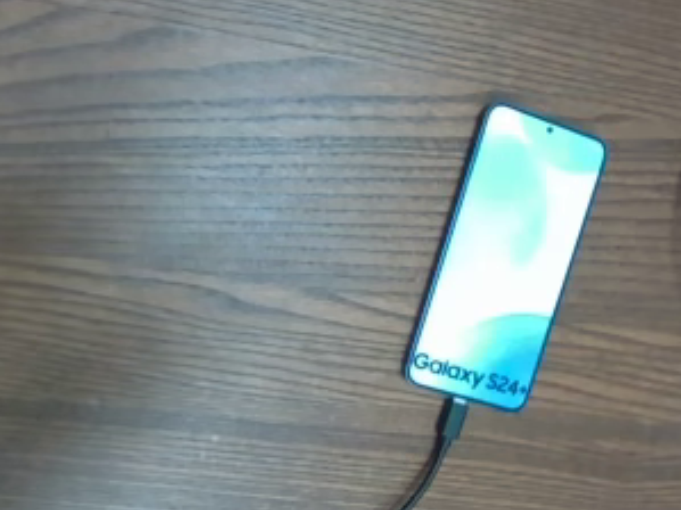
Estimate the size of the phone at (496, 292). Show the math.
Real span ≈ 15.6 cm
Opposite edges: (464, 397), (549, 120)
Span in the image = √((549 − 464)² + (397 − 120)²) = 290 px
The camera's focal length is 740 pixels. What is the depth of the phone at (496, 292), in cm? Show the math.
Distance = focal length × real span ÷ span in the image = 740 × 15.6 ÷ 290 = 39.8 cm
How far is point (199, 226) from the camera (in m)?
0.38
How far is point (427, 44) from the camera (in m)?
0.39
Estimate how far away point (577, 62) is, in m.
0.41
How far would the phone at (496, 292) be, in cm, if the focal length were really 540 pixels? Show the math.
Distance = focal length × real span ÷ span in the image = 540 × 15.6 ÷ 290 = 29.0 cm
